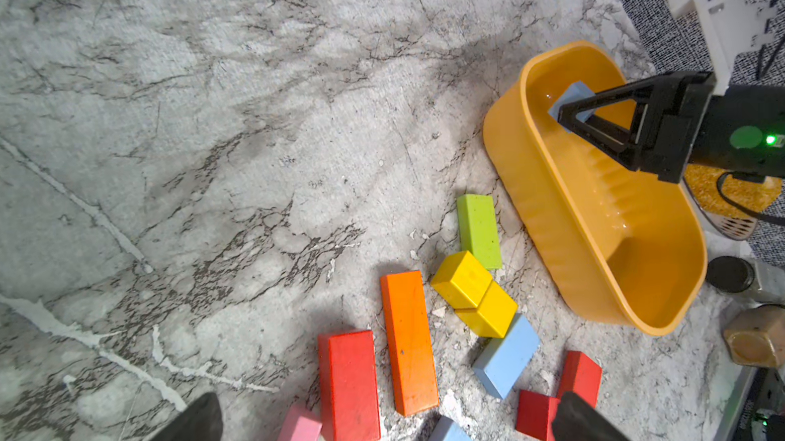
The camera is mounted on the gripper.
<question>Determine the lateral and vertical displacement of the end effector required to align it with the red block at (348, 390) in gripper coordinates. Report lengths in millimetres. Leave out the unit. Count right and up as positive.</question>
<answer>(-19, -82)</answer>
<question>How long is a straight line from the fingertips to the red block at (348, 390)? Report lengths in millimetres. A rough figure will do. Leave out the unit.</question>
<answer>108</answer>
